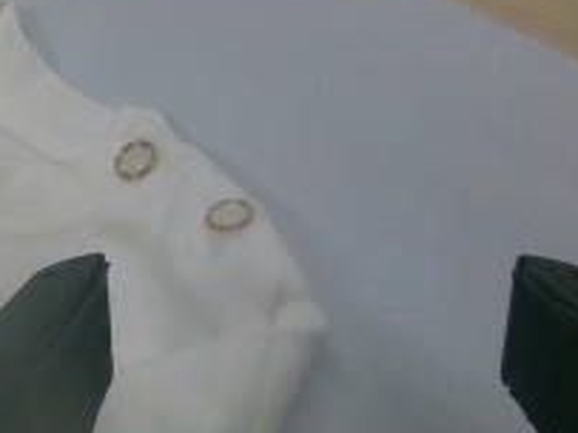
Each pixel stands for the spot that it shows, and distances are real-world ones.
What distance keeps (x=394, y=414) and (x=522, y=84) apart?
111mm

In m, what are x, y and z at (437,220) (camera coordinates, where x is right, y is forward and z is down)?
(0.037, 0.159, 0.001)

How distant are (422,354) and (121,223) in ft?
0.28

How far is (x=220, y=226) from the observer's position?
6.38 inches

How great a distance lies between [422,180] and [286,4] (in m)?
0.08

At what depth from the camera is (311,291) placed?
0.15 metres

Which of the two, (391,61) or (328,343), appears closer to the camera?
(328,343)

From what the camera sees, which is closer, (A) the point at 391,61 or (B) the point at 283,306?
(B) the point at 283,306

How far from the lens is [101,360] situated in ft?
0.29

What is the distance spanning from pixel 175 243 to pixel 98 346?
74mm

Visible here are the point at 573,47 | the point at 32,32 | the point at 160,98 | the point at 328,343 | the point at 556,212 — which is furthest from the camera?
the point at 573,47

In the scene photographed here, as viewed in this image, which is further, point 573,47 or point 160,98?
point 573,47

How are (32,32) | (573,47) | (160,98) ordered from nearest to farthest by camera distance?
(160,98) → (32,32) → (573,47)

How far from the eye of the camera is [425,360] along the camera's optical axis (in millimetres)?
141

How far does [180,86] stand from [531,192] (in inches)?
4.12

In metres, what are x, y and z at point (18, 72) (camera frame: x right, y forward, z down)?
(-0.088, 0.200, -0.047)

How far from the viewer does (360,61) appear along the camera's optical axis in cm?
19.5

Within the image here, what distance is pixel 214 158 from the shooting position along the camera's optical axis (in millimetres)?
174

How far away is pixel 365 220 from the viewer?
0.523 feet

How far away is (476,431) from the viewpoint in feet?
0.43

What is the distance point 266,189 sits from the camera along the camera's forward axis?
0.17 meters

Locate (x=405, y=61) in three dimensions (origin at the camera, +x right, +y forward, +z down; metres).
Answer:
(0.036, 0.196, -0.047)
